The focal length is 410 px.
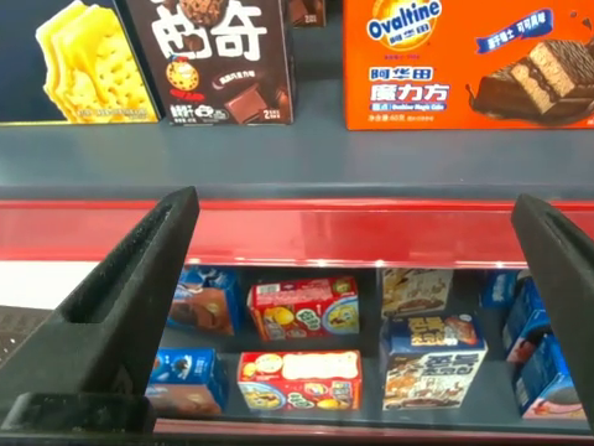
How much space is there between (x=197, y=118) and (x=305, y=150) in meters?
0.083

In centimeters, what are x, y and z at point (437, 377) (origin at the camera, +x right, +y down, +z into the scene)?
(16.0, 17.6, 44.7)

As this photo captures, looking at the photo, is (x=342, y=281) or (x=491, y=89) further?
(x=342, y=281)

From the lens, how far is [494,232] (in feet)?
0.705

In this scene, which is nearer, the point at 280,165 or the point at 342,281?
the point at 280,165

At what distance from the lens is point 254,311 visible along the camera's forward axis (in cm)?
56.2

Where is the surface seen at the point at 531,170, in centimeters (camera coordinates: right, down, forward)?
(13.2, -3.0, 21.9)

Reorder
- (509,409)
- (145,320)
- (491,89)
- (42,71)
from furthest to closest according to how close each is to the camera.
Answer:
(509,409), (42,71), (491,89), (145,320)

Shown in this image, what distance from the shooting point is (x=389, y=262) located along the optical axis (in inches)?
9.15

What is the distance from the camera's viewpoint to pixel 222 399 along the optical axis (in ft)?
1.716

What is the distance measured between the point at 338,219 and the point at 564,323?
0.460 ft

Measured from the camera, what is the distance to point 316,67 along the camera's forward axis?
322mm

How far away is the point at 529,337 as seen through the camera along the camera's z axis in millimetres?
488

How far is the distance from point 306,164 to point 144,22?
0.122m

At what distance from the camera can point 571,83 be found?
8.43 inches

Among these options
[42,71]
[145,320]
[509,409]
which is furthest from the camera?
[509,409]

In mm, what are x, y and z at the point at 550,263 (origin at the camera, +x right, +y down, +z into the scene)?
(65, 10, 100)

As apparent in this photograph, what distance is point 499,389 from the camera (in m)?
0.503

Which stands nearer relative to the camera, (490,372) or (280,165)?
(280,165)

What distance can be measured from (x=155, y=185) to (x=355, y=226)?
122 millimetres

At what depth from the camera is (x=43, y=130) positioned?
0.987 ft

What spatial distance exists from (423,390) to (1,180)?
0.453 meters

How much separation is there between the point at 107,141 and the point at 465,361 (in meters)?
0.397
